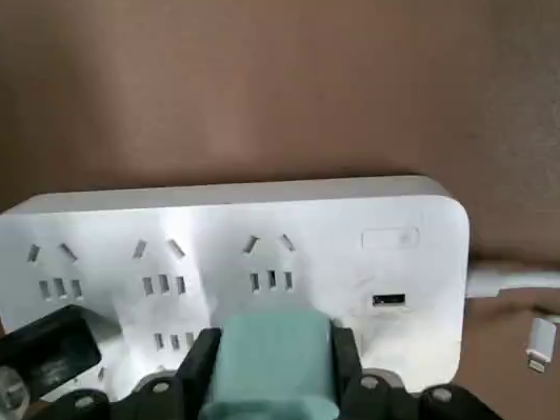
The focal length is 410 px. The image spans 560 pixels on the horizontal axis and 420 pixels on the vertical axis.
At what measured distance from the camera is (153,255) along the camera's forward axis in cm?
15.4

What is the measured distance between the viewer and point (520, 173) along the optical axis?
0.536 feet

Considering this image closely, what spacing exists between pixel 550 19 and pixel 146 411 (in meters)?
0.183

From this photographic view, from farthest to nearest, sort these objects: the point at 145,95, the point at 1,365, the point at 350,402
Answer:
1. the point at 145,95
2. the point at 1,365
3. the point at 350,402

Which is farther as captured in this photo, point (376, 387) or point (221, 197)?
point (221, 197)

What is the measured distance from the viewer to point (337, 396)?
0.393 ft

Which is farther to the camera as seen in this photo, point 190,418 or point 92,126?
point 92,126

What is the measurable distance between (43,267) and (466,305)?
7.05 inches

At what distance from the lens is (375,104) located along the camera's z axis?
158 mm

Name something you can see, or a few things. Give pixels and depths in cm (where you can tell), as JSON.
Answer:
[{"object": "loose cable connector", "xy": [539, 343]}, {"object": "teal phone charger", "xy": [270, 370], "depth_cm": 12.6}, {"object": "power strip", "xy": [227, 243], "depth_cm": 15.0}]

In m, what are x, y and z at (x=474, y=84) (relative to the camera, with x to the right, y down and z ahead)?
(0.076, -0.049, 0.153)

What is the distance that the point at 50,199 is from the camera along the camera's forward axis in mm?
167

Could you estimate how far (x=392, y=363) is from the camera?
0.163 metres

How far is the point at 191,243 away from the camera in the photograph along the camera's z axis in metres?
0.151

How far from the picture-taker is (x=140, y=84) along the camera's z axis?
0.160 metres

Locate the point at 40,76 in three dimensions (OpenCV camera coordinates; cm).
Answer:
(-9.3, -5.2, 16.1)

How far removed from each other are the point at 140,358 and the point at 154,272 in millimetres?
41

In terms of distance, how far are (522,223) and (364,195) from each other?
0.080m
